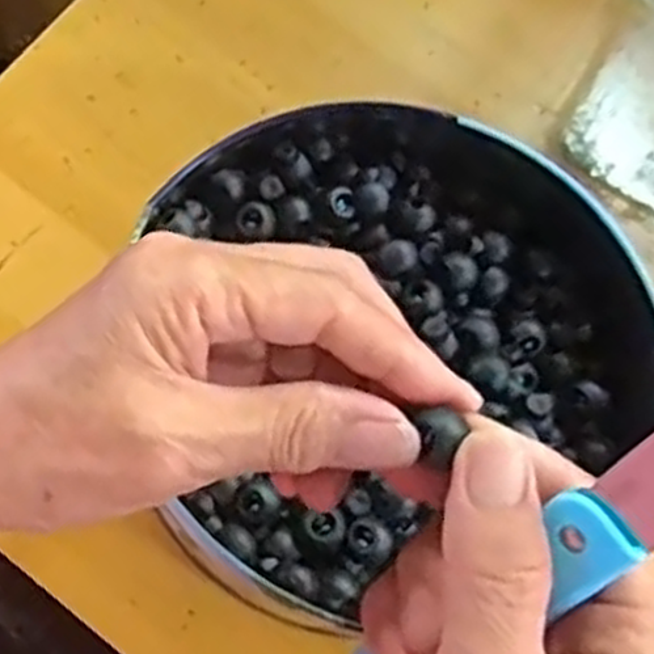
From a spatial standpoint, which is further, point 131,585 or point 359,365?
point 131,585

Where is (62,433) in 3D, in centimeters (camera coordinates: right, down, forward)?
(-6.4, 2.6, 22.9)

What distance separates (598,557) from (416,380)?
0.190 feet

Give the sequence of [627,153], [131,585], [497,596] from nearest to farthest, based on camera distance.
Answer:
[497,596], [131,585], [627,153]

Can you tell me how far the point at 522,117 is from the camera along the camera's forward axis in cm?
45.6

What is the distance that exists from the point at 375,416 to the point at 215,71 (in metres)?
0.24

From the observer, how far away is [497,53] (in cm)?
46.3

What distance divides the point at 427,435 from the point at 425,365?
1.8 centimetres

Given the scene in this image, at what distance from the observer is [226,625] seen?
1.233ft

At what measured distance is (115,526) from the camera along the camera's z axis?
37.6 cm

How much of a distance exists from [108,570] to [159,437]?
165mm

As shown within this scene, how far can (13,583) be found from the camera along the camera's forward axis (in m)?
0.85

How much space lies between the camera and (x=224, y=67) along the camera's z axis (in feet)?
1.43

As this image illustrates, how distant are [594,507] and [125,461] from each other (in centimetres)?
11.1

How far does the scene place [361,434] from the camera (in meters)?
0.25

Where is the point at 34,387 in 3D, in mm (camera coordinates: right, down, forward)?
(-72, 15, 232)

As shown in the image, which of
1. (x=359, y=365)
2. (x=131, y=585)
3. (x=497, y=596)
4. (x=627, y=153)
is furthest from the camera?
(x=627, y=153)

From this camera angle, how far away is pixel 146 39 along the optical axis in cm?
42.9

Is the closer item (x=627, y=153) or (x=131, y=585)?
(x=131, y=585)

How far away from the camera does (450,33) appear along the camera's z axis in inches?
18.26

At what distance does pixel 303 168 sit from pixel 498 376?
0.351 feet

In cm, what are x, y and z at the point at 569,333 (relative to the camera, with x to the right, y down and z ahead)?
(9.2, 0.2, 38.6)
